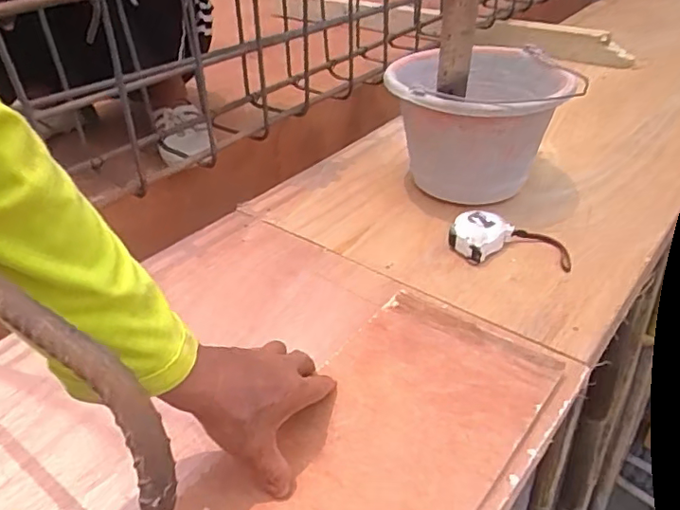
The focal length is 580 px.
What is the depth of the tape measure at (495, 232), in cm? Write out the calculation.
Endpoints: (448, 242), (570, 254)
Physical span ≈ 15.3 cm
Span in the image = √((570 − 448)² + (254 − 242)²) = 123 px
Distance = focal length × physical span / span in the image = 580 × 15.3 / 123 = 72.1 cm
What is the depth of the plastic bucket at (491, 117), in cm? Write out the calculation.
Endpoints: (383, 83), (588, 83)
Physical span ≈ 28.8 cm
Span in the image = 588 − 383 = 205 px
Distance = focal length × physical span / span in the image = 580 × 28.8 / 205 = 81.5 cm
